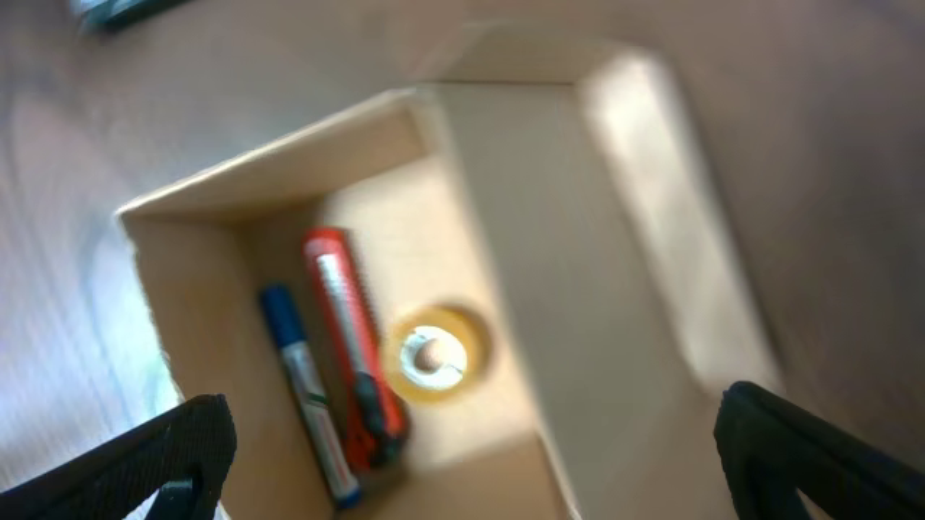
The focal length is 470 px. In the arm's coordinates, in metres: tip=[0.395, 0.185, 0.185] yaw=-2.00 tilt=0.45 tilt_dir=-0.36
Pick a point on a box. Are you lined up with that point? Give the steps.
Box: pixel (509, 178)
Spot straight below the gripper: (470, 323)
Gap right in the picture ≈ 0.019 m
Gap up in the picture ≈ 0.076 m
Picture right, in the arm's axes = (cos(yaw), sin(yaw)) = (cos(-2.00), sin(-2.00)) = (-0.416, -0.909)
Picture up, in the arm's axes = (-sin(yaw), cos(yaw)) = (0.909, -0.416)
Move = gap right · picture right + gap up · picture up = 0.019 · (-0.416, -0.909) + 0.076 · (0.909, -0.416) = (0.061, -0.049) m
Target = tip + move = (0.395, 0.185) + (0.061, -0.049) = (0.456, 0.136) m
Length of the move = √(0.061² + (-0.049)²) = 0.078 m
Lined up (within 0.02 m)? 0.078 ≥ 0.02, so no
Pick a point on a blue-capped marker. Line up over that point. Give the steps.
Blue-capped marker: pixel (278, 305)
Spot straight below the gripper: (470, 323)
Gap right in the picture ≈ -0.116 m
Gap up in the picture ≈ 0.009 m
Picture right, in the arm's axes = (cos(yaw), sin(yaw)) = (cos(-2.00), sin(-2.00)) = (-0.416, -0.909)
Picture up, in the arm's axes = (-sin(yaw), cos(yaw)) = (0.909, -0.416)
Move = gap right · picture right + gap up · picture up = -0.116 · (-0.416, -0.909) + 0.009 · (0.909, -0.416) = (0.056, 0.102) m
Target = tip + move = (0.395, 0.185) + (0.056, 0.102) = (0.451, 0.287) m
Length of the move = √(0.056² + 0.102²) = 0.116 m
Lined up before the move (within 0.02 m)? 0.116 ≥ 0.02, so no
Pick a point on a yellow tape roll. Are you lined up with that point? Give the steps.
Yellow tape roll: pixel (431, 351)
Spot straight below the gripper: (470, 323)
Gap right in the picture ≈ -0.023 m
Gap up in the picture ≈ -0.017 m
Picture right, in the arm's axes = (cos(yaw), sin(yaw)) = (cos(-2.00), sin(-2.00)) = (-0.416, -0.909)
Picture up, in the arm's axes = (-sin(yaw), cos(yaw)) = (0.909, -0.416)
Move = gap right · picture right + gap up · picture up = -0.023 · (-0.416, -0.909) + (-0.017) · (0.909, -0.416) = (-0.006, 0.028) m
Target = tip + move = (0.395, 0.185) + (-0.006, 0.028) = (0.389, 0.213) m
Length of the move = √((-0.006)² + 0.028²) = 0.029 m
Lined up (within 0.02 m)? 0.029 ≥ 0.02, so no
